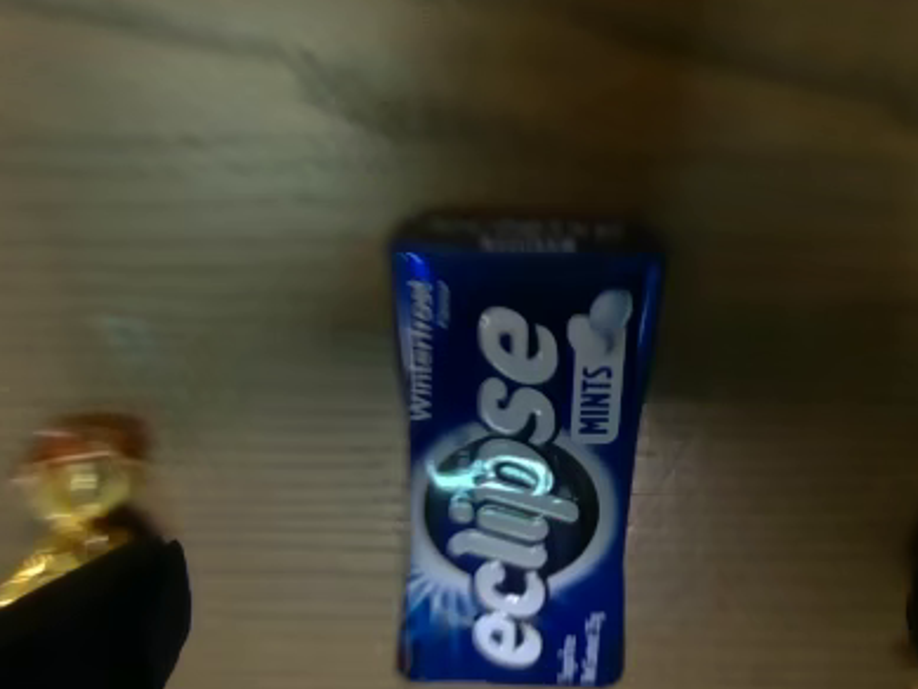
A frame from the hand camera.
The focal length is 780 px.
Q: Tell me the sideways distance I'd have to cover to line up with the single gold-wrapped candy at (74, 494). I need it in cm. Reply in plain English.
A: The left/right gap between the gripper fingers and the single gold-wrapped candy at (74, 494) measures 8.4 centimeters to the left.
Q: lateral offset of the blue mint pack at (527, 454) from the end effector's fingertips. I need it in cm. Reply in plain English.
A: I need to move sideways to line up with the blue mint pack at (527, 454), and the move is 0.5 centimeters to the left.
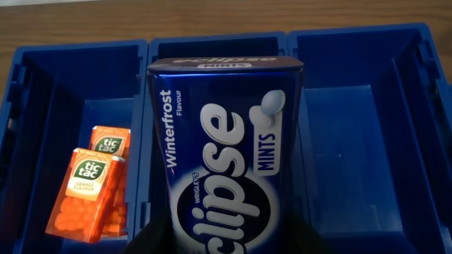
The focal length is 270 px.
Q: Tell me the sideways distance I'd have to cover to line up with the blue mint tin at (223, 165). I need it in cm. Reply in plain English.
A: The left/right gap between the gripper fingers and the blue mint tin measures 0.3 centimeters to the left.
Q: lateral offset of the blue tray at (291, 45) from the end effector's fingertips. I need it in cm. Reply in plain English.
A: I need to move sideways to line up with the blue tray, and the move is 3.7 centimeters to the right.
